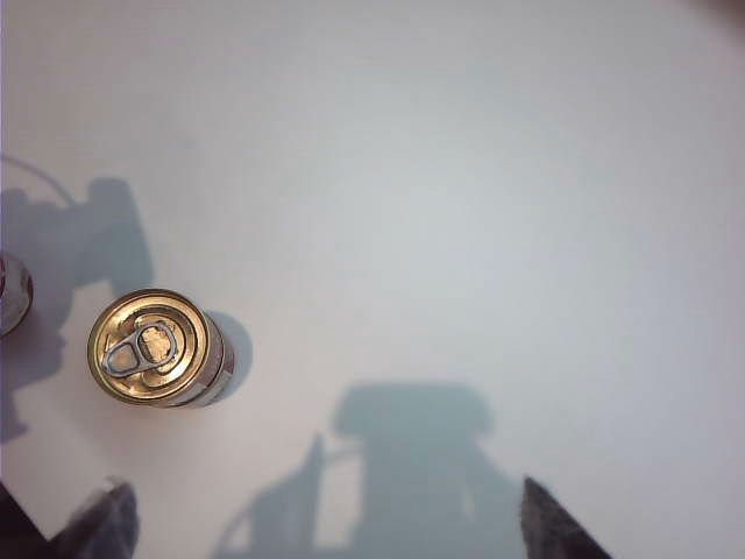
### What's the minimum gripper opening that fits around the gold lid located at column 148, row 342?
0.053 meters or so.

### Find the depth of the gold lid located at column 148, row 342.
0.249 meters from the camera.

